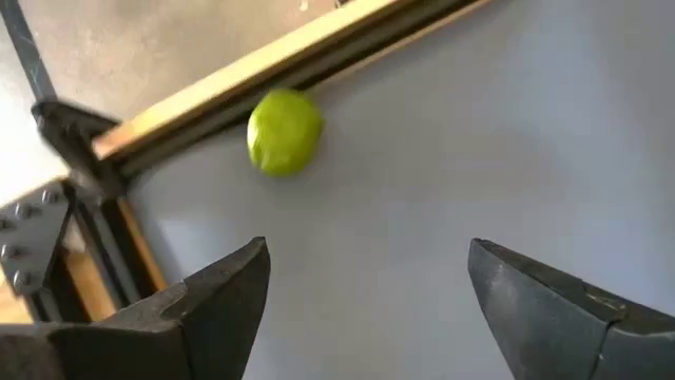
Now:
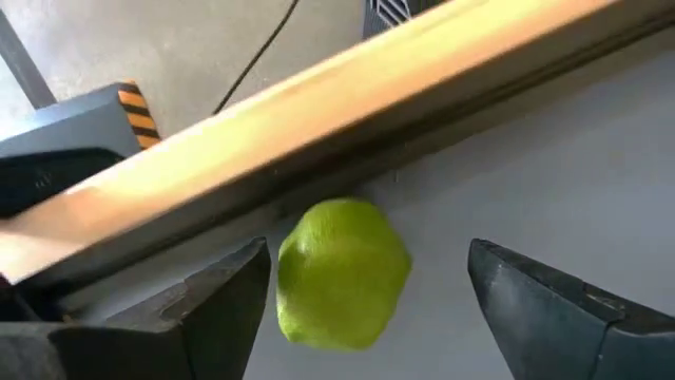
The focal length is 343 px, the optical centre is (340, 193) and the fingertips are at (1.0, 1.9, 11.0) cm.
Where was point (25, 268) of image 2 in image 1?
[108, 150]
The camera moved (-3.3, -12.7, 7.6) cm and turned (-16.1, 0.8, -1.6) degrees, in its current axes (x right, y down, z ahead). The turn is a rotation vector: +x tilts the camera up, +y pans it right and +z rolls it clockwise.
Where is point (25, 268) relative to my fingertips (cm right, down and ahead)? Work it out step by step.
In image 1: (108, 150)
Lens distortion: small
Without the rotation = (108, 150) rotated by (16.1, -0.8, 1.6) degrees = (84, 37)
Parallax in y = 37 − 268 = -231 px
Pixels from centre = 37 − 193 = -156 px
Depth = (focal length × move down − pixels from centre × move ahead) ÷ parallax = (343 × (-12.7) − (-156) × 7.6) ÷ (-231) = (-4356.1 − (-1185.6)) ÷ (-231) = -3170.5 ÷ (-231) = 13.7 cm
Right of the camera ≈ -12.8 cm
Down from the camera ≈ 3.0 cm
From the fingertips = (right, down, depth) − fingertips = (-12.8, 3.0, 13.7) − (1.0, 1.9, 11.0) = (-13.8, 1.1, 2.7) cm
Between the fingers? no
